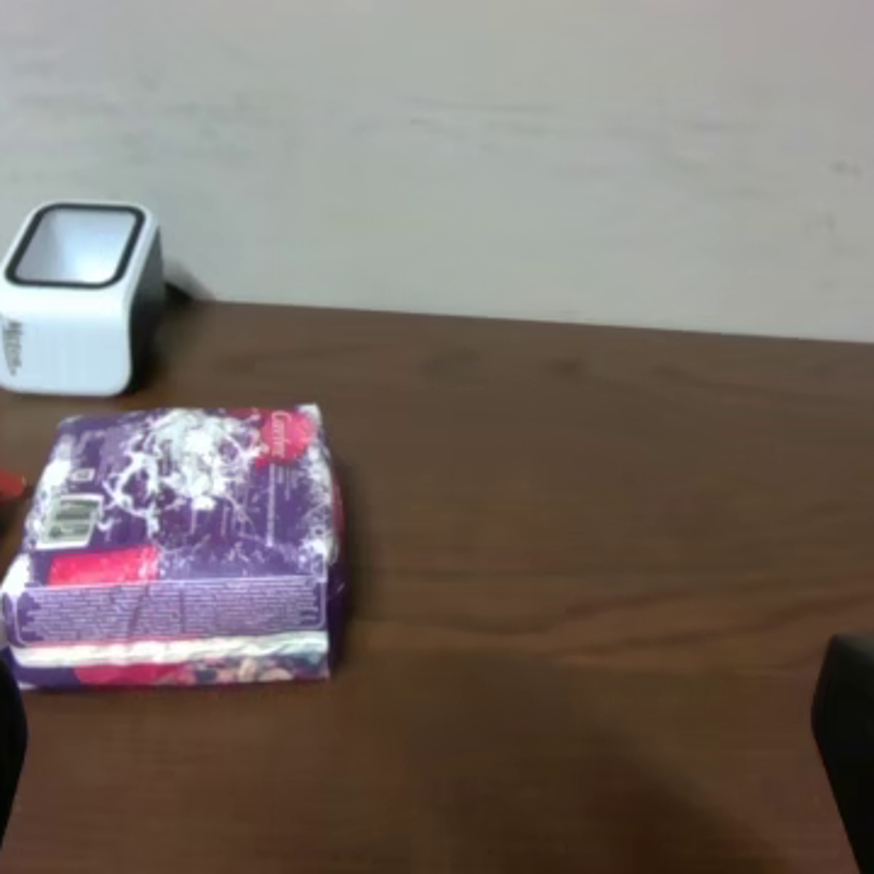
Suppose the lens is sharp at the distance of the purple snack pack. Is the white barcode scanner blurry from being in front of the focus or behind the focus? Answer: Behind the focus.
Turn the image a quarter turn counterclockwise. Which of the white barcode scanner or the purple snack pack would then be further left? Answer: The white barcode scanner.
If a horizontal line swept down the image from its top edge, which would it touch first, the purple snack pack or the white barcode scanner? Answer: The white barcode scanner.
